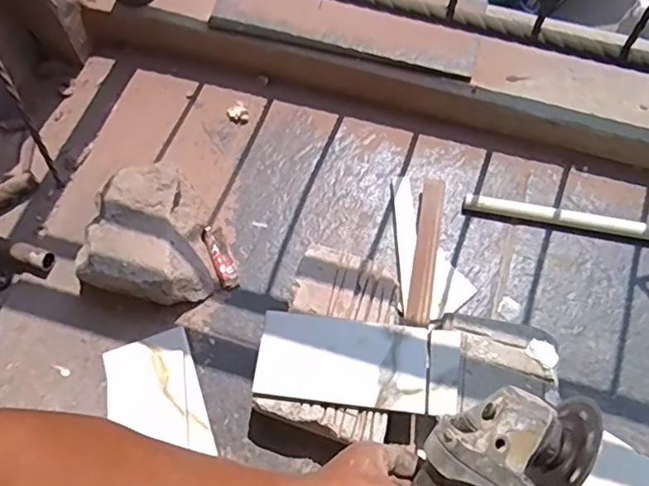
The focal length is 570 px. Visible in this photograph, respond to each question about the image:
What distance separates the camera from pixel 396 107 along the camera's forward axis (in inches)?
33.04

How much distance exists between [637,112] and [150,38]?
677mm

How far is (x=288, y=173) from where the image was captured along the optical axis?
0.802m

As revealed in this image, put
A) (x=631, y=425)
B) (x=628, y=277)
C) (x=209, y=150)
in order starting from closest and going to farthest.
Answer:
(x=631, y=425) → (x=628, y=277) → (x=209, y=150)

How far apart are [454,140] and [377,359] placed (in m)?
0.359

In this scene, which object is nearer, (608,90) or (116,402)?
(116,402)

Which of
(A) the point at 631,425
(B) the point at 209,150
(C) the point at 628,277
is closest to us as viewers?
(A) the point at 631,425

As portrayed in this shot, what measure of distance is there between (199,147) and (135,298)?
0.235 meters

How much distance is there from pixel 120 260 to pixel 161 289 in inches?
2.32

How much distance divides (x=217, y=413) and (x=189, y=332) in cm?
10.8

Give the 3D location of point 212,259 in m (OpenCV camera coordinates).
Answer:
(-0.146, 0.022, 0.748)

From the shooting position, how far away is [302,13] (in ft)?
2.683

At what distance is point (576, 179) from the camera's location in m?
0.785

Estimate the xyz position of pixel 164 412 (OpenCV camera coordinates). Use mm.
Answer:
(-186, 197, 665)

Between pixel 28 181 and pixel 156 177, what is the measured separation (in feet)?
0.751

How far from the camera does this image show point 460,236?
2.500 feet

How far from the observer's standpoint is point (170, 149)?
822mm

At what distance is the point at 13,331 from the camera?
2.403 feet

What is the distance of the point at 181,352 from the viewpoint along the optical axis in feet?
2.277

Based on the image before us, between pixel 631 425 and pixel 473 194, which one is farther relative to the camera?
pixel 473 194

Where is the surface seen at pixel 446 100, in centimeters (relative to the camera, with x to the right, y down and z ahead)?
(16.8, -19.7, 79.1)

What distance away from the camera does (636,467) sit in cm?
64.0

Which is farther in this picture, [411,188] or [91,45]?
[91,45]
